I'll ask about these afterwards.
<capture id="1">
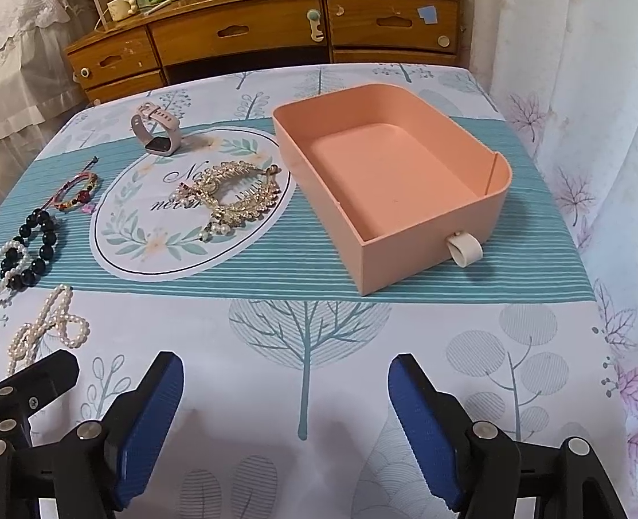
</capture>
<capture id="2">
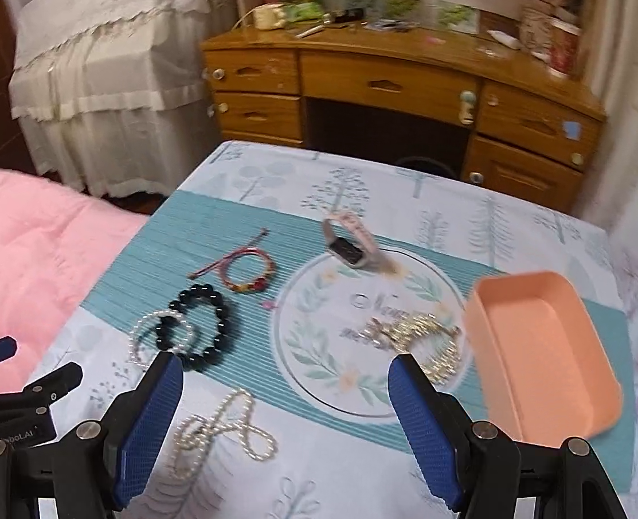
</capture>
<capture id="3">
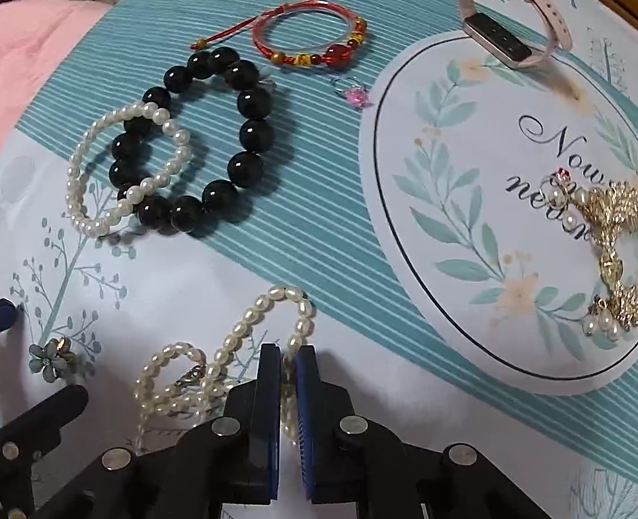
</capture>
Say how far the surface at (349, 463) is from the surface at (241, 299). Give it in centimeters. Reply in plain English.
Straight line: 8.2 centimeters.
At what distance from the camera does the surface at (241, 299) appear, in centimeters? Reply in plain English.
It's about 13.6 centimeters away.
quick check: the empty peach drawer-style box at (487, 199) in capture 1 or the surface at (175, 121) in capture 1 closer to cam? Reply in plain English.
Should be the empty peach drawer-style box at (487, 199) in capture 1.
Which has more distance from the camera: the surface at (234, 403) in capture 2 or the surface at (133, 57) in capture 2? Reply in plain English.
The surface at (133, 57) in capture 2 sits farther back.
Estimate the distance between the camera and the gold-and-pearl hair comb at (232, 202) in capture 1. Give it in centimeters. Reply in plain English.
Its depth is about 27.9 centimeters.
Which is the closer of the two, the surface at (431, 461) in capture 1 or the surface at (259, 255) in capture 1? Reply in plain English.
Going with the surface at (431, 461) in capture 1.
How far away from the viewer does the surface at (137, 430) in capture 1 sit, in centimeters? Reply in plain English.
Somewhere near 7.0 centimeters.
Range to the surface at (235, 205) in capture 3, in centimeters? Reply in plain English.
Approximately 14.0 centimeters.
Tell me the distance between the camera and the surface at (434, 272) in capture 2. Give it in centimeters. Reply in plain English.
I'd estimate 37.6 centimeters.
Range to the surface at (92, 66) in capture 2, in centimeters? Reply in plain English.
The surface at (92, 66) in capture 2 sits about 100.7 centimeters away.
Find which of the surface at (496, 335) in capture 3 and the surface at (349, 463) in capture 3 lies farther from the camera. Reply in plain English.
The surface at (496, 335) in capture 3 is deeper.
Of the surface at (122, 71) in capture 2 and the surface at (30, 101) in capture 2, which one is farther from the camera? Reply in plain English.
The more distant is the surface at (30, 101) in capture 2.
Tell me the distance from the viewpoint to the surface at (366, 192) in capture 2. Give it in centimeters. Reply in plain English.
It's about 47.0 centimeters away.
